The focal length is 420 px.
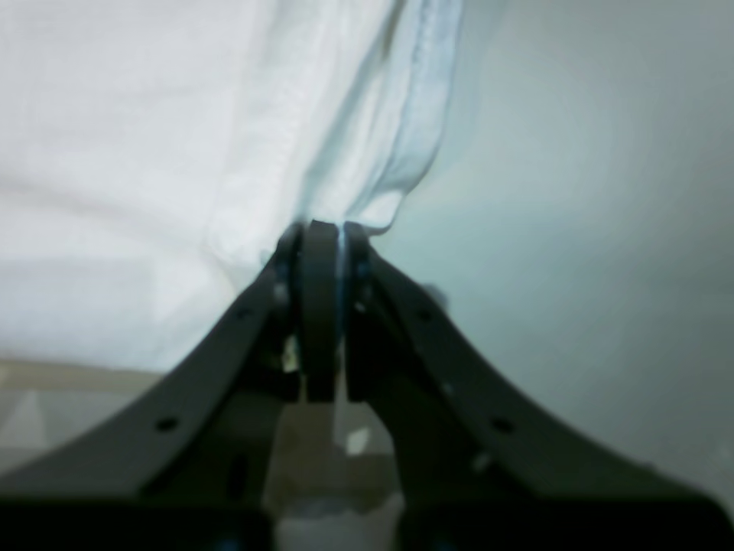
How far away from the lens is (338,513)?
137 mm

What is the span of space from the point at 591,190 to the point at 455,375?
88 millimetres

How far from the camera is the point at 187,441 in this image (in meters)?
0.06

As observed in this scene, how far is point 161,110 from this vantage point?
129 millimetres

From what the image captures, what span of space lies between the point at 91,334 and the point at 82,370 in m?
0.01

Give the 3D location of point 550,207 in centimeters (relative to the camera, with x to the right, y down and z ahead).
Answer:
(5.5, -2.1, 12.7)

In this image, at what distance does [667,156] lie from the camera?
123mm

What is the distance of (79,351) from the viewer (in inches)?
5.11

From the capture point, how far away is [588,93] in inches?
4.81

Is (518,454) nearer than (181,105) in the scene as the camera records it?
Yes

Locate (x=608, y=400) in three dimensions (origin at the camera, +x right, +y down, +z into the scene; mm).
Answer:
(77, 40, 134)

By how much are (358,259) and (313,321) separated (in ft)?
0.06

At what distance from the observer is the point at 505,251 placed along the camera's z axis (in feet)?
0.42

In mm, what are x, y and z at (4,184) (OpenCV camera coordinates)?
(-111, -28, 126)

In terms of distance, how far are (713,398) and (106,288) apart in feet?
0.64

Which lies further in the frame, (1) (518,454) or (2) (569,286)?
(2) (569,286)

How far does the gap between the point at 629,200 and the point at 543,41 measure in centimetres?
5.3

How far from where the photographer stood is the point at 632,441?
13.5cm

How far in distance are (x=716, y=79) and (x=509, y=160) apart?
0.06 m

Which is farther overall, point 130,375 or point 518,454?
point 130,375

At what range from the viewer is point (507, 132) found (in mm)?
124
